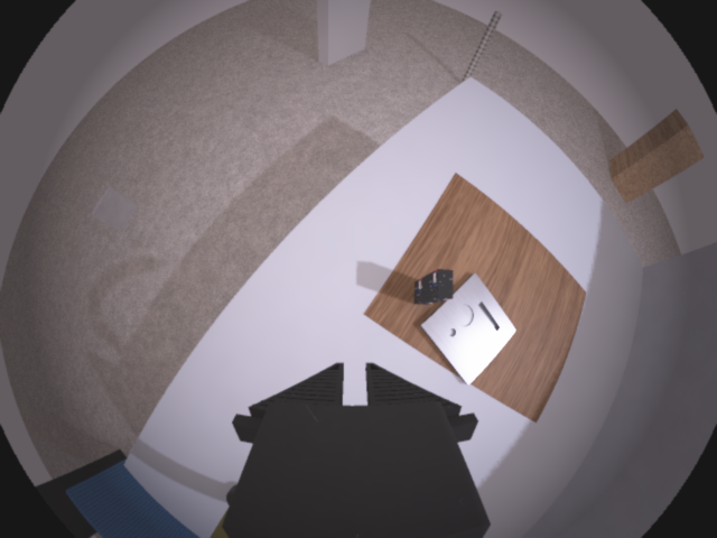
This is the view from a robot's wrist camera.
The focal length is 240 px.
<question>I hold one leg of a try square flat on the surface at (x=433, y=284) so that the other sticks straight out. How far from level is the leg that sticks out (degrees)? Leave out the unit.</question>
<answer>1</answer>
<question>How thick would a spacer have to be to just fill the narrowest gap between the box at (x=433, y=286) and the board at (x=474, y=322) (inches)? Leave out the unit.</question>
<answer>0.6</answer>
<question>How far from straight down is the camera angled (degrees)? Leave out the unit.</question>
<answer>13</answer>
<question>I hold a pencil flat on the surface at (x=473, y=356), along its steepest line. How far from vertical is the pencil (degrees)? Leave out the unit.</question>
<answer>90</answer>
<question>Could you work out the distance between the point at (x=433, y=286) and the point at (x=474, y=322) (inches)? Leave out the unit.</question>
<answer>5.4</answer>
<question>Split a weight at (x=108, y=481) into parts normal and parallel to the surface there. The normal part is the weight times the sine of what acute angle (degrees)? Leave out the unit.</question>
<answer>0</answer>
